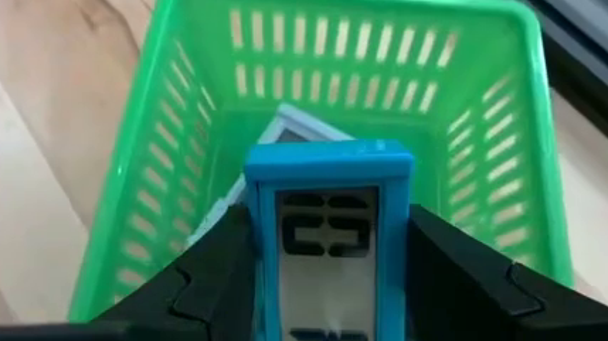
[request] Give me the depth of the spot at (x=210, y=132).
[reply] about 17.4 cm
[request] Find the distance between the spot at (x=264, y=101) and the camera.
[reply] about 17.7 cm
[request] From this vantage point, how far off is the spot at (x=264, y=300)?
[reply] about 9.7 cm
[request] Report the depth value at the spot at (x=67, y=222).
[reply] about 17.0 cm
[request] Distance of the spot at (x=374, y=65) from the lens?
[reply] about 15.4 cm
